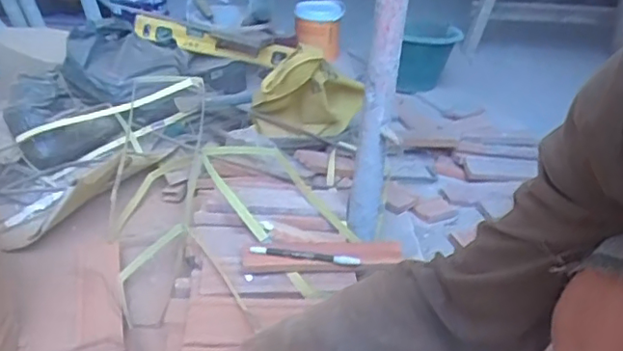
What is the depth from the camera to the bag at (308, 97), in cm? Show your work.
Edges: (253, 98), (364, 97)
True size parallel to the image plane ≈ 21.9 cm
Size in the image = √((364 - 253)² + (98 - 97)²) = 111 px
Focal length ≈ 590 px
Depth = focal length × true size / size in the image = 590 × 21.9 / 111 = 116.4 cm
